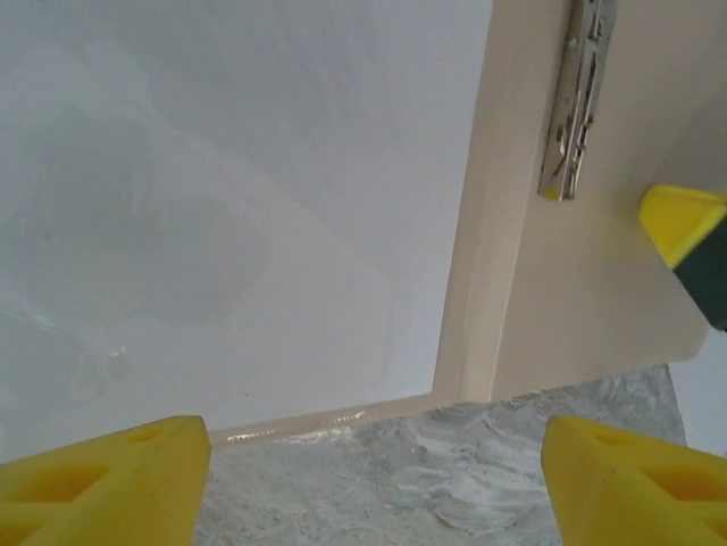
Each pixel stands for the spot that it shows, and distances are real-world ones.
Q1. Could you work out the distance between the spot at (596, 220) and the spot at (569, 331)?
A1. 6.4 cm

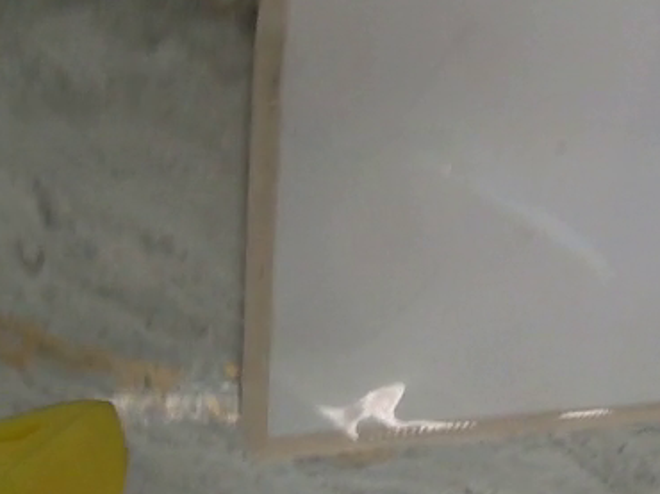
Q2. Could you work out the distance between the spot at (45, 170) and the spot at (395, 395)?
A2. 9.1 cm

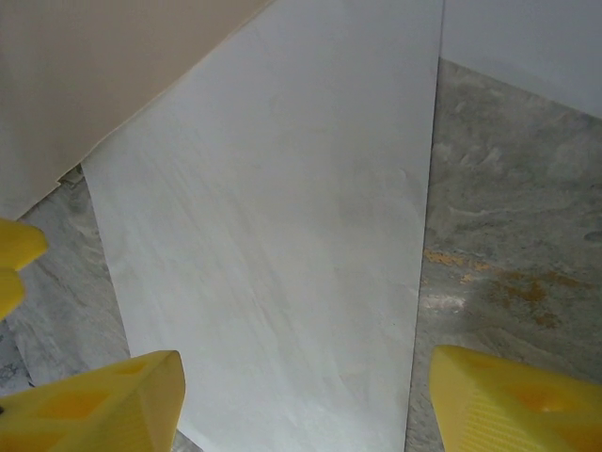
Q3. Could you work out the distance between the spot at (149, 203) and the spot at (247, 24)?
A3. 10.8 cm

